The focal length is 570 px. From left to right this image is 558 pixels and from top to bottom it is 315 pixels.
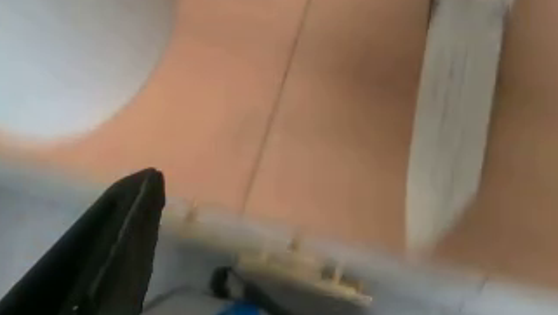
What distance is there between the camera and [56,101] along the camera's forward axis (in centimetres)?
35.2

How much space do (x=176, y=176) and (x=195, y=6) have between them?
11.9 centimetres

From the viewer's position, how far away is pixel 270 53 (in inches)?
14.87

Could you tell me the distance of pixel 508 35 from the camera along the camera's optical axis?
347mm

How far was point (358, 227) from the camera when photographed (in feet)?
1.09

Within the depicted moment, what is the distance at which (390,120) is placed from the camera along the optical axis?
0.35 metres

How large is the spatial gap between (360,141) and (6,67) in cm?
19.5

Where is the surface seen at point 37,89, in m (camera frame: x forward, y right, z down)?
(0.338, -0.134, -0.037)

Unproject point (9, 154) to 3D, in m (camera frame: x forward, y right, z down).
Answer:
(0.398, -0.176, -0.001)

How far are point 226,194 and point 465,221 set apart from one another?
144mm

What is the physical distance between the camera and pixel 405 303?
1.06 m

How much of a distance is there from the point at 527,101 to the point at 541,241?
0.08 m

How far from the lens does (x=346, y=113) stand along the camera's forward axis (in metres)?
0.35

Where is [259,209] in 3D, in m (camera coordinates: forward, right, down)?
(0.348, -0.011, 0.032)

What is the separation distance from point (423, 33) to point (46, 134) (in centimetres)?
24.7

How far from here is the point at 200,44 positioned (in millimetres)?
390

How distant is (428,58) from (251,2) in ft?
0.41

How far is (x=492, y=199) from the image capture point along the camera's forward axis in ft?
1.05
